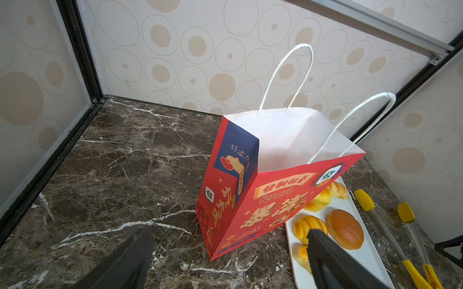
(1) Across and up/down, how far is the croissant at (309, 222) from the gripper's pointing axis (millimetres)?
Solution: 202 to the right, 262 down
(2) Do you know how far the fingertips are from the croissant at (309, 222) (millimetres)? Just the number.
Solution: 396
